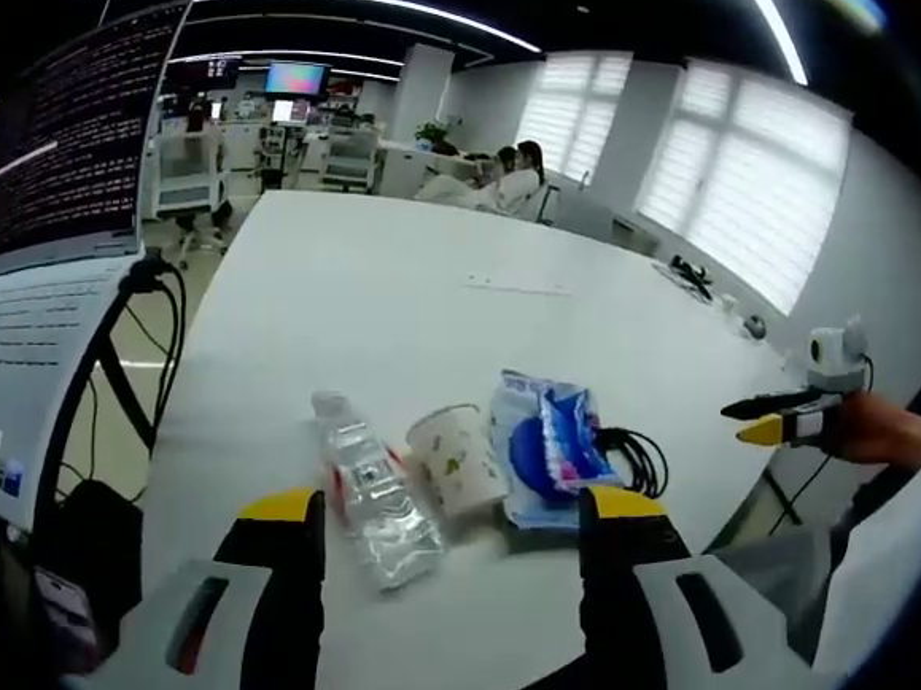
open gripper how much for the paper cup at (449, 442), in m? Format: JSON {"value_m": 0.051}
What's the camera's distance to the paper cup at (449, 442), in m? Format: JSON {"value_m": 0.254}
